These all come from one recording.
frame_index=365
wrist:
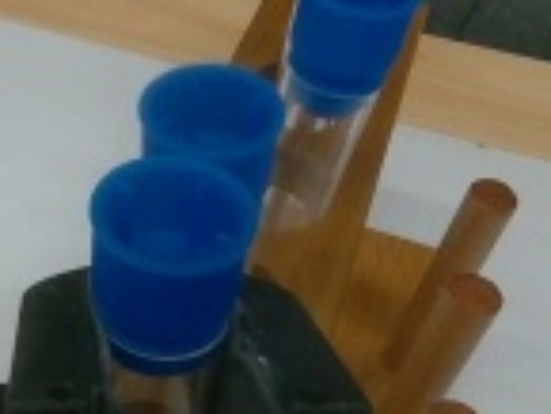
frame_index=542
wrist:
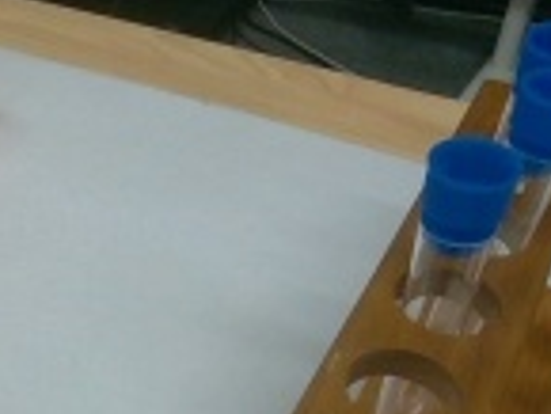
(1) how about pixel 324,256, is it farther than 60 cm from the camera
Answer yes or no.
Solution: no
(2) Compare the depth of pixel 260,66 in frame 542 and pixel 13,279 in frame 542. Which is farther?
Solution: pixel 260,66 in frame 542
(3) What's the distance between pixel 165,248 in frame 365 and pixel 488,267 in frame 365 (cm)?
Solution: 21.1 cm
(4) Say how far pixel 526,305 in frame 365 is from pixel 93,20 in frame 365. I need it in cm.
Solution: 22.4 cm
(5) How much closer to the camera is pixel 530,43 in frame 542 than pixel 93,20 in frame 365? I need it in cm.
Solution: 16.5 cm
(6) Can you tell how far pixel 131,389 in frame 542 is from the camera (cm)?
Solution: 27.4 cm
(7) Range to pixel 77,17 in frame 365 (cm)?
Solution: 37.8 cm
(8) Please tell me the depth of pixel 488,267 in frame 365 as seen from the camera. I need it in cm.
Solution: 27.0 cm
